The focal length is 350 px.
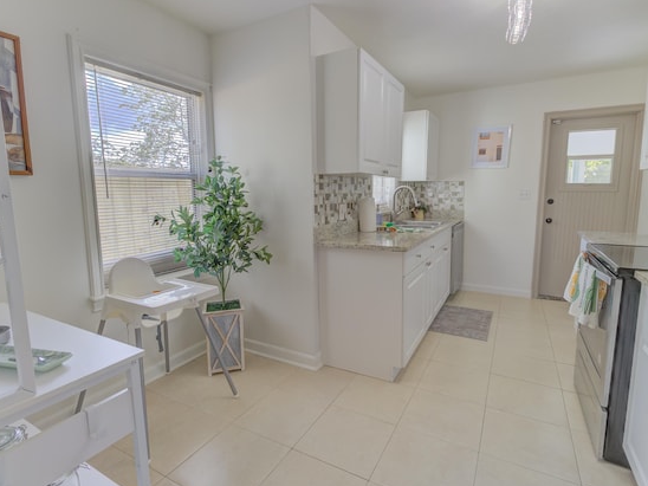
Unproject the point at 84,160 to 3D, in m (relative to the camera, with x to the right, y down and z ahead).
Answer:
(-1.27, -0.44, 1.87)

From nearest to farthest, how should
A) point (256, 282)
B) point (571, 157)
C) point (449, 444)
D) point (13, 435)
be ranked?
point (13, 435) < point (449, 444) < point (256, 282) < point (571, 157)

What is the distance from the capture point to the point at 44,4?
1686mm

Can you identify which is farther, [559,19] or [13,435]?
[559,19]

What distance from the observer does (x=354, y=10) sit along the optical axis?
2.20 metres

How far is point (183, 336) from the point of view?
8.25 feet

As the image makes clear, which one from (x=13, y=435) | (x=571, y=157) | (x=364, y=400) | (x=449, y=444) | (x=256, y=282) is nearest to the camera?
(x=13, y=435)

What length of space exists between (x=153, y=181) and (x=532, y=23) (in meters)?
2.75

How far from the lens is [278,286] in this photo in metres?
2.50

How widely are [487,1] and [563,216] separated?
257 cm

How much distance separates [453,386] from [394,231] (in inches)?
50.5

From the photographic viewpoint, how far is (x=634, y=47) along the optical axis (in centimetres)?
275

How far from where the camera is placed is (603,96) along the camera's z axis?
10.9 feet

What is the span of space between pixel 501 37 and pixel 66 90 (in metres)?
2.82

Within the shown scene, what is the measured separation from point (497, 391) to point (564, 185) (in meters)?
2.62

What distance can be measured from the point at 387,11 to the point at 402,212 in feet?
7.83

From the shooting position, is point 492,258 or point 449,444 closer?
point 449,444

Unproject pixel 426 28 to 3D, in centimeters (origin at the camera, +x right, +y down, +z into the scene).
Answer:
(71, -149, 242)

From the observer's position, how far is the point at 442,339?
2.88 m

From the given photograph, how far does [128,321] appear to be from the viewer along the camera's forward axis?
5.76ft

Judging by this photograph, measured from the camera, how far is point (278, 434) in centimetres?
179

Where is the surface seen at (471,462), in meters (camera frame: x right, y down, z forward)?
(0.67, 0.99, 1.59)

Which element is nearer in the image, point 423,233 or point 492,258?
point 423,233
